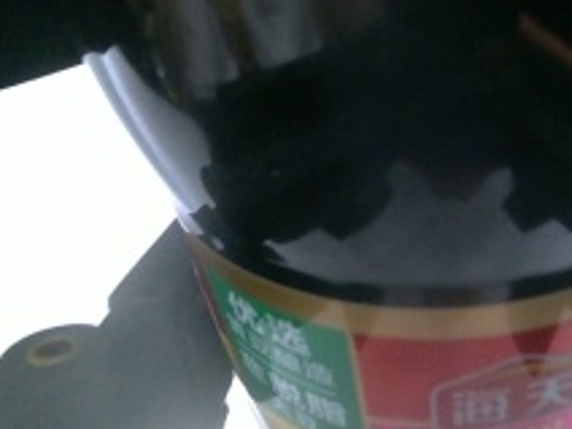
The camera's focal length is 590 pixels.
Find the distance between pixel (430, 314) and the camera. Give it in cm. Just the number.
4.7
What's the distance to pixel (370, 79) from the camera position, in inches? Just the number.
1.6
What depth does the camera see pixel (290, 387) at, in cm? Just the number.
5.9
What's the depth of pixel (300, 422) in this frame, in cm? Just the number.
6.2
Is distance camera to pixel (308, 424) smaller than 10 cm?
Yes
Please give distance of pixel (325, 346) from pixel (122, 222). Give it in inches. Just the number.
10.0
